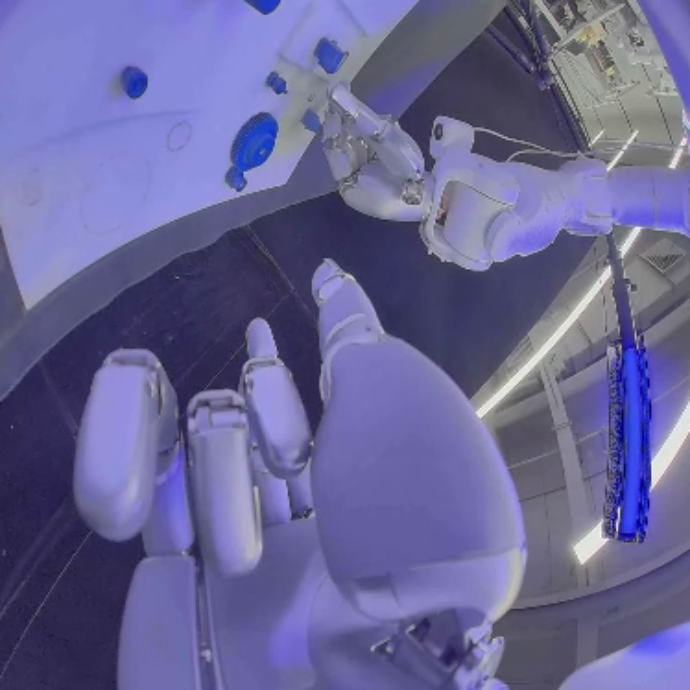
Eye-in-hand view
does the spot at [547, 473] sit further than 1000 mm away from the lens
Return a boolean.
True
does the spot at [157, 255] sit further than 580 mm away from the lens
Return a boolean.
False
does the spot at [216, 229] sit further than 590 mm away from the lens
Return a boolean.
False
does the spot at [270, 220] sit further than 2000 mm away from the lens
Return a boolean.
False
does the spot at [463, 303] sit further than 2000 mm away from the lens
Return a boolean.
False
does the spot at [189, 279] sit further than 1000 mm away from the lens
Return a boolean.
False
